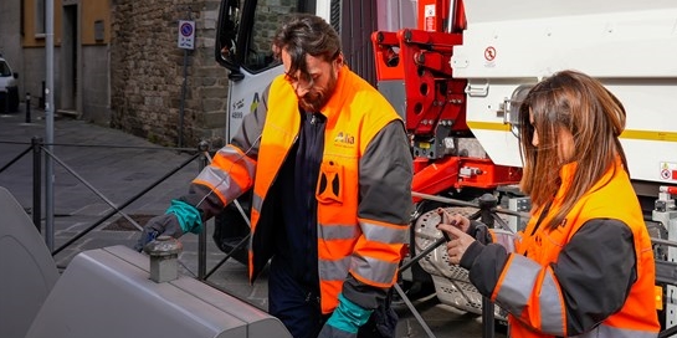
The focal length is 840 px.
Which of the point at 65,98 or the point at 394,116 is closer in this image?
the point at 394,116

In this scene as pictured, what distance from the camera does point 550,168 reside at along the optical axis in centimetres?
208

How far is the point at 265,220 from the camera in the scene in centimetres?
286

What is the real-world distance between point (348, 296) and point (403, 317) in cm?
315

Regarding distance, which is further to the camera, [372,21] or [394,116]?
[372,21]

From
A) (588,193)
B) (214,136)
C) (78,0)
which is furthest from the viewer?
(78,0)

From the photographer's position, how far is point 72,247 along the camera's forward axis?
7.45 metres

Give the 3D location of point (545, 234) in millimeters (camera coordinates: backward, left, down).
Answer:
(-2067, -517, 162)

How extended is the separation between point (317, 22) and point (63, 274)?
3.62ft

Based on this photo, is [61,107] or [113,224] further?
[61,107]

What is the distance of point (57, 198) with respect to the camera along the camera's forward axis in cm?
1028

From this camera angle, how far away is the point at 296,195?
283 centimetres

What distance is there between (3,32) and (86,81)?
770 cm

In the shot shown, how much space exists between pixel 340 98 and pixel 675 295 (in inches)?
73.0

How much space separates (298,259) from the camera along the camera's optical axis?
283 cm

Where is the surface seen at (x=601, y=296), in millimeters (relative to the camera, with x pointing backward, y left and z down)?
(-1871, -597, 289)

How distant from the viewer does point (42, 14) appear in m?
22.5

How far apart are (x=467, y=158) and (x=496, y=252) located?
120 inches

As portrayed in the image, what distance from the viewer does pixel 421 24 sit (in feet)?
17.3

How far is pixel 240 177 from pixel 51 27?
317cm

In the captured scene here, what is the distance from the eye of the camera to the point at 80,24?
1915 cm

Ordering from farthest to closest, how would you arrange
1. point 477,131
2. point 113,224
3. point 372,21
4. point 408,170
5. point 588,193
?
point 113,224
point 372,21
point 477,131
point 408,170
point 588,193

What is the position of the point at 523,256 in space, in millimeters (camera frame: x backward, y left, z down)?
(-2045, -456, 216)
